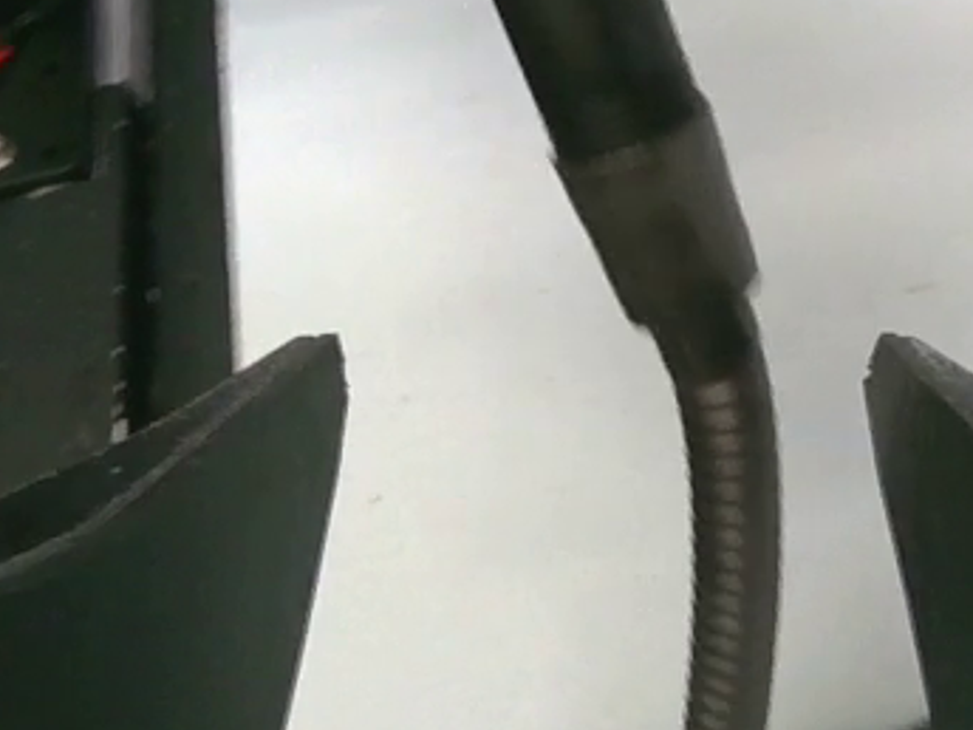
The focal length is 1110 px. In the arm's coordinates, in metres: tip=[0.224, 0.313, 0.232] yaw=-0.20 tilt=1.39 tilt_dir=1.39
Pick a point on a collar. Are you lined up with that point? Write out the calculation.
Collar: at (660, 205)
Going straight down, the gripper lands at: (664, 627)
Offset right in the picture: about 0.008 m
Offset up in the picture: about 0.017 m
Picture right, in the arm's axes = (cos(yaw), sin(yaw)) = (cos(-0.20), sin(-0.20)) = (0.980, -0.199)
Picture up, in the arm's axes = (-sin(yaw), cos(yaw)) = (0.199, 0.980)
Move = offset right * picture right + offset up * picture up = 0.008 * (0.980, -0.199) + 0.017 * (0.199, 0.980) = (0.011, 0.015) m
Goal = tip + move = (0.224, 0.313) + (0.011, 0.015) = (0.235, 0.328) m
Distance to move = sqrt(0.011^2 + 0.015^2) = 0.019 m
Lined up (within 0.02 m)? 0.019 < 0.02, so yes
